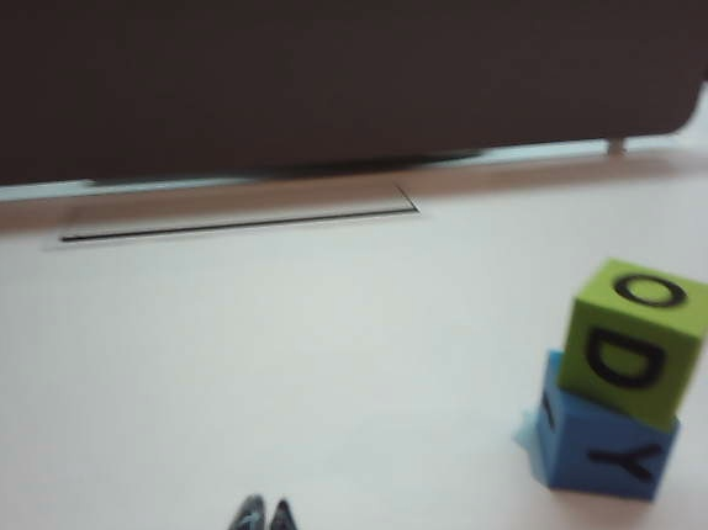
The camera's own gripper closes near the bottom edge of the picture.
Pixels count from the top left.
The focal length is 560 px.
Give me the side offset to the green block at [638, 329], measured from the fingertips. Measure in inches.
right 5.6
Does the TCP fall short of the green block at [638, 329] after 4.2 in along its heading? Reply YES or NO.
YES.
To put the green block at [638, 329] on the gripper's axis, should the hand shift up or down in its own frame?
down
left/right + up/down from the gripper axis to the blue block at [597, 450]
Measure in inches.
right 5.5; down 4.6
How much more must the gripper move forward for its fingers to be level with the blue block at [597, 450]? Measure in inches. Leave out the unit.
5.4
